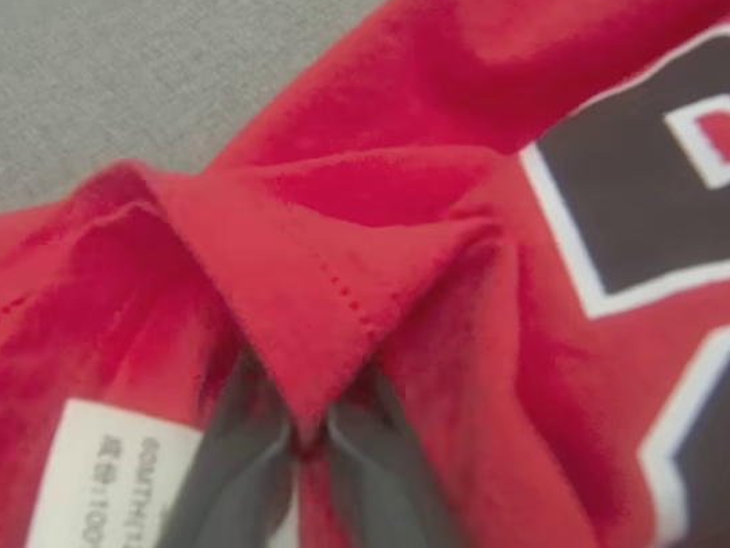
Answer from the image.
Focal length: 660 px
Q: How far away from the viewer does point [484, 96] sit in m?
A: 0.122 meters
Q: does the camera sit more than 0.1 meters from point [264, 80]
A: yes
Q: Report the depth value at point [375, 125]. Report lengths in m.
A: 0.122 meters
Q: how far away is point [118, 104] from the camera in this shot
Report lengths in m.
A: 0.153 meters
